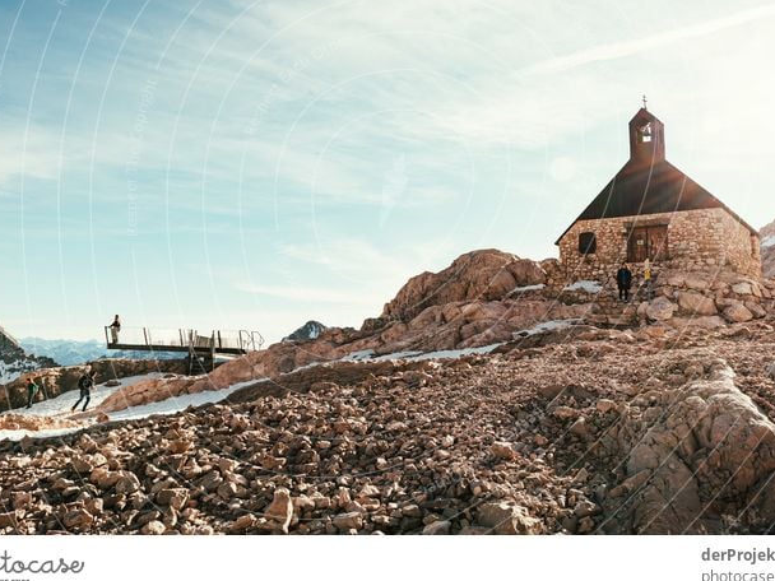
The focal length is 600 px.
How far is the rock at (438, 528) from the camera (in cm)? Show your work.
Edge pixels: (423, 528), (451, 527)
True span ≈ 35.2 cm
Span in pixels = sqrt((451 - 423)^2 + (528 - 527)^2) = 28 px
Distance from the camera = focal length * true span / span in pixels = 600 * 35.2 / 28 = 754.3 cm
